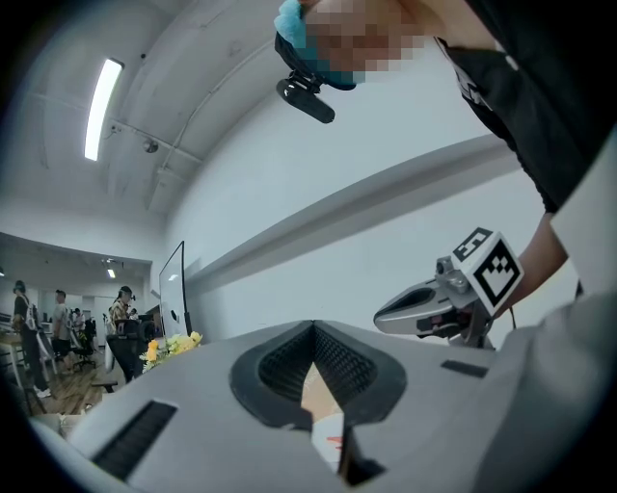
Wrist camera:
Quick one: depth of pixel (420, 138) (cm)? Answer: 44.3
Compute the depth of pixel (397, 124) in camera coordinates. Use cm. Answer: 49.5
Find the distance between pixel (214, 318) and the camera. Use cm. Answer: 112.9
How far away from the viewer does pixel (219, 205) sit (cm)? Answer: 102.3
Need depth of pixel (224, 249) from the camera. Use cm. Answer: 88.6
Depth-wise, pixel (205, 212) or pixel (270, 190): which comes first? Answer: pixel (270, 190)
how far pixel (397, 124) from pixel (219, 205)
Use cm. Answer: 126.8
